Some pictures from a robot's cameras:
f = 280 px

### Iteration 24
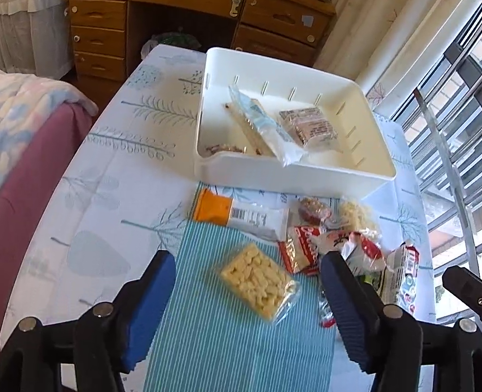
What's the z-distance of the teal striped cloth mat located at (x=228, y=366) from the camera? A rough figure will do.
28 centimetres

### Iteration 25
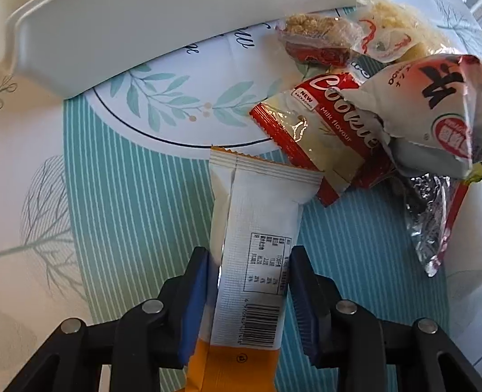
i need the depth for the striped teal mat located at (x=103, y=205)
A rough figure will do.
14 centimetres

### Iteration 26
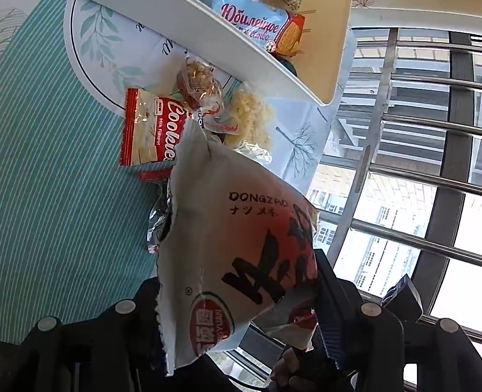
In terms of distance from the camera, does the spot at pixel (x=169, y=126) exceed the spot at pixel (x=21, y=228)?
yes
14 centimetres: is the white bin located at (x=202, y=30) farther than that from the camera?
yes
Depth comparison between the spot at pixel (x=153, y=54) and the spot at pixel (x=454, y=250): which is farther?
the spot at pixel (x=454, y=250)

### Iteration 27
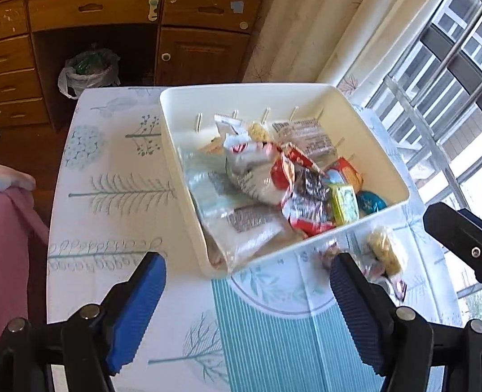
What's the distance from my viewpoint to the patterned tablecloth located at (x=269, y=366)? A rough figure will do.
28 centimetres
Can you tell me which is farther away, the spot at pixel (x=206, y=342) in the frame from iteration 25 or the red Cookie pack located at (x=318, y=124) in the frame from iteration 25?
the red Cookie pack located at (x=318, y=124) in the frame from iteration 25
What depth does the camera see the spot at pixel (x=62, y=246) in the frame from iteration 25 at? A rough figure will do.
14 centimetres
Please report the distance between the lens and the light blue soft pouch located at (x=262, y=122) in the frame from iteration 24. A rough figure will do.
34 centimetres
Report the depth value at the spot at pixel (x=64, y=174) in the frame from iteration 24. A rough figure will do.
35 centimetres
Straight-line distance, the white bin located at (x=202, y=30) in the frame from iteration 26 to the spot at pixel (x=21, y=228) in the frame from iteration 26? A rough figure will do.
22 centimetres
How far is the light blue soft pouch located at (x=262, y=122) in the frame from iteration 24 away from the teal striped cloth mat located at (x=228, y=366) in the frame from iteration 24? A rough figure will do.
31 centimetres
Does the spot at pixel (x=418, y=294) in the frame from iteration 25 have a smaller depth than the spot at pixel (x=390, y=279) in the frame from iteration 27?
yes
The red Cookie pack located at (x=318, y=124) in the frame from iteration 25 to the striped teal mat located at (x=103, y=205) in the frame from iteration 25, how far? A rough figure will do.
13 centimetres
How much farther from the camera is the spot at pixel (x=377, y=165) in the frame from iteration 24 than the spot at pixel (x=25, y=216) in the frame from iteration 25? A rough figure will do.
30 centimetres
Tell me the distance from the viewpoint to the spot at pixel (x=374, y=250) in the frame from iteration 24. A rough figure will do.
31 centimetres
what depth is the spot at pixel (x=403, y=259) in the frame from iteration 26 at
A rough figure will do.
42 centimetres
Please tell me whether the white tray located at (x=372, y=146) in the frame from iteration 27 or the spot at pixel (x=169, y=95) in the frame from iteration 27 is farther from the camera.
the white tray located at (x=372, y=146) in the frame from iteration 27
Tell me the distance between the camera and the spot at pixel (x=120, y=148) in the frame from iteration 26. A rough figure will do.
23 centimetres
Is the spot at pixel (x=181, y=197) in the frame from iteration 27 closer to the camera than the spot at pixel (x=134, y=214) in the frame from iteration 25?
no
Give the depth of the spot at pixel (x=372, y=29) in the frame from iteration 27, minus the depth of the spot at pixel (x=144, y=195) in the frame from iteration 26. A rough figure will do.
15 centimetres
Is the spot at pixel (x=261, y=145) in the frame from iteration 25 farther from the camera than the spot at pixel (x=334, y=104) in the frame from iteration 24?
no
